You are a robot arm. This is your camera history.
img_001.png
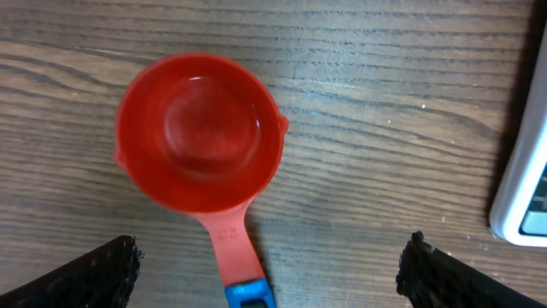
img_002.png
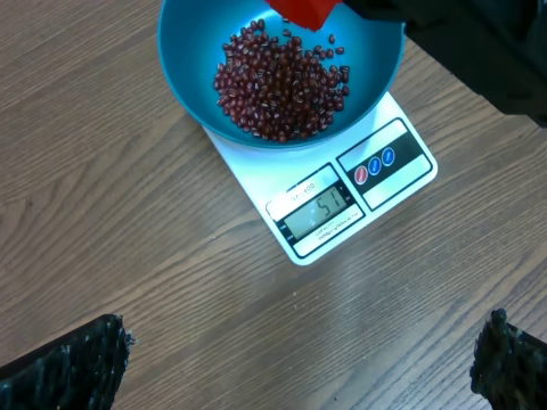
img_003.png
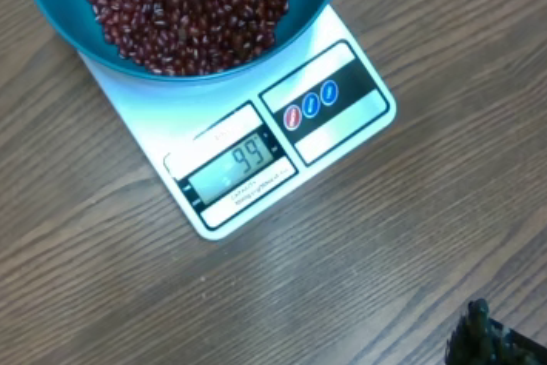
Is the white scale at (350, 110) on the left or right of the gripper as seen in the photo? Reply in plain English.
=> The white scale at (350, 110)? right.
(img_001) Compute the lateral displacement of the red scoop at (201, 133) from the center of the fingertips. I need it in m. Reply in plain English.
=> My estimate is 0.035 m to the left.
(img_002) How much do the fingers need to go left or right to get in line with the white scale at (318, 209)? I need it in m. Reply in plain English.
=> My estimate is 0.009 m to the right.
